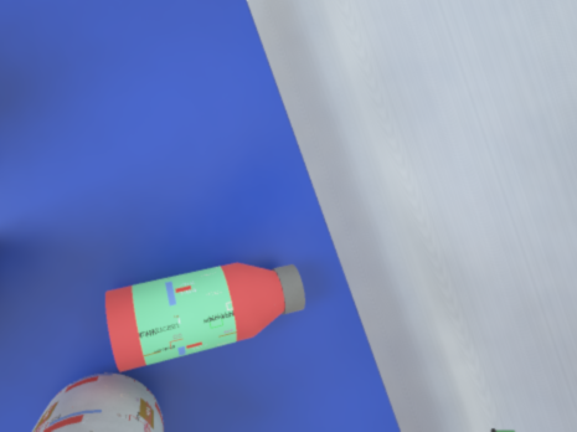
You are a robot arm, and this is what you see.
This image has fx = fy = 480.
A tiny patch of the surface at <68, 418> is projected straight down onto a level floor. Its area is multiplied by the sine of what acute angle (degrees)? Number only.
0

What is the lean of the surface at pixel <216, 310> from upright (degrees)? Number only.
86

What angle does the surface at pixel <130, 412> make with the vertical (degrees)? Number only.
0

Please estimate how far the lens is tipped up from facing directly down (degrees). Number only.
16

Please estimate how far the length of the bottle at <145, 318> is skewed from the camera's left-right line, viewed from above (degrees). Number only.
11

